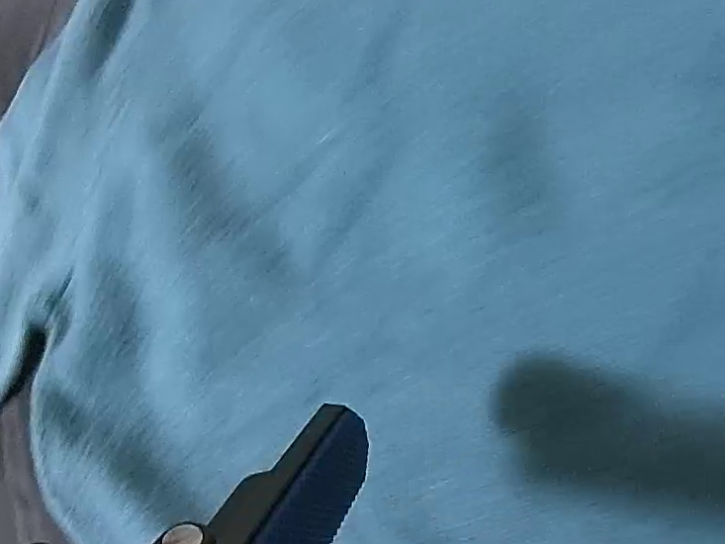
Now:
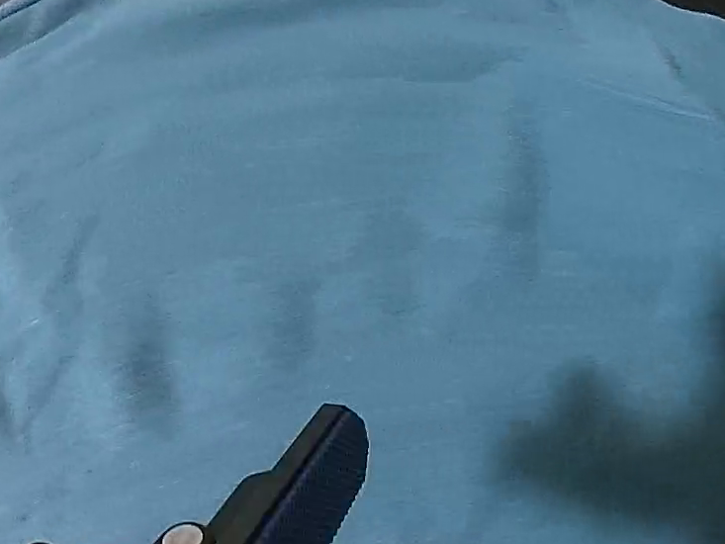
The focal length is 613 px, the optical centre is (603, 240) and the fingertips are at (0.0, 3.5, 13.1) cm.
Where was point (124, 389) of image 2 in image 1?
[475, 193]
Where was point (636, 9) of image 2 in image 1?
out of view
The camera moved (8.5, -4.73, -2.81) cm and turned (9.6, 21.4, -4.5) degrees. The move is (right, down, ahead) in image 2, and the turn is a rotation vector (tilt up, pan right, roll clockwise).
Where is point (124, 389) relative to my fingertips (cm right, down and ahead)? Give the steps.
Match in image 1: (475, 193)
Lens distortion: too large to triangulate
Estimated depth ≈ 16.8 cm
Right of the camera ≈ -17.5 cm
Down from the camera ≈ 5.4 cm
Offset = (right, down, depth) - fingertips = (-17.5, 5.4, 16.8) - (0.0, 3.5, 13.1) = (-17.5, 1.9, 3.7) cm
Is that point where the fingertips would close? no
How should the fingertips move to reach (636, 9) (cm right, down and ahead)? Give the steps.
Match in image 1: out of view, so can't triangulate
Estimated depth ≈ 31.9 cm
Right of the camera ≈ 1.8 cm
Down from the camera ≈ -12.7 cm
Offset = (right, down, depth) - fingertips = (1.8, -12.7, 31.9) - (0.0, 3.5, 13.1) = (1.8, -16.2, 18.8) cm
Is that point where the fingertips would close? no
